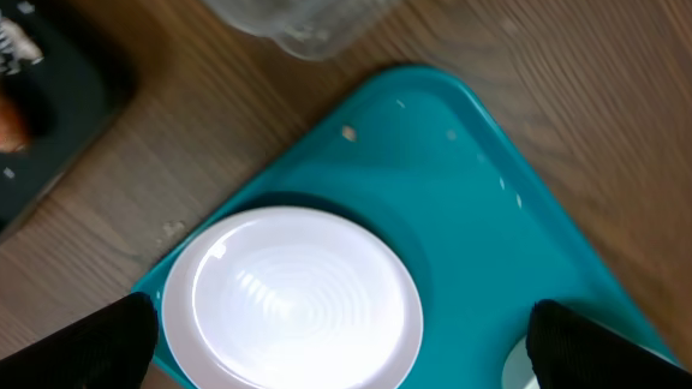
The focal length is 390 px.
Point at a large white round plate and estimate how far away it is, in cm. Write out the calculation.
Position in the image: (292, 310)
Edges: (163, 299), (418, 299)
Size in pixels = 418 - 163 = 255 px
Physical size ~ 18.0 cm
Depth = focal length * physical size / size in pixels = 390 * 18.0 / 255 = 27.5 cm
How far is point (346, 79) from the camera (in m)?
0.25
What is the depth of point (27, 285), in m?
0.30
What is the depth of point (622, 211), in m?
0.28
